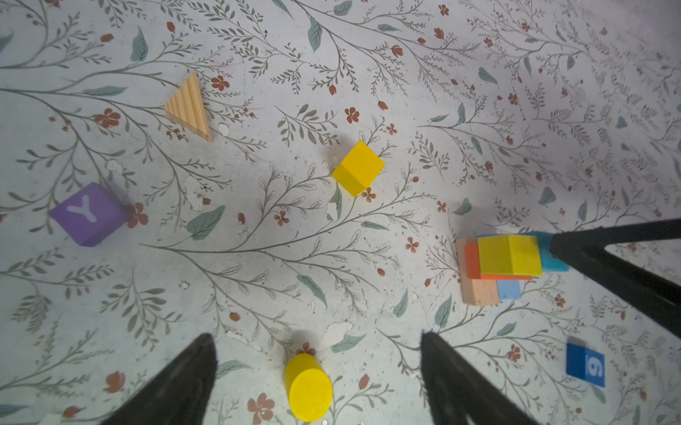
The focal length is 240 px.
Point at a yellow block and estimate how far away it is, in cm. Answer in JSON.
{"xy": [306, 379], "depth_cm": 16.0}
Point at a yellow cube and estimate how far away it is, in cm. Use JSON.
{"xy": [360, 165], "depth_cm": 20.3}
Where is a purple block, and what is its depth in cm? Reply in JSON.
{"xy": [90, 214], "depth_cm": 16.1}
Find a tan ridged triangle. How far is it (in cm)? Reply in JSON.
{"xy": [185, 111], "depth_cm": 19.1}
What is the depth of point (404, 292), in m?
0.22
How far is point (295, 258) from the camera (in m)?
0.20
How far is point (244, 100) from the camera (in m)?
0.22
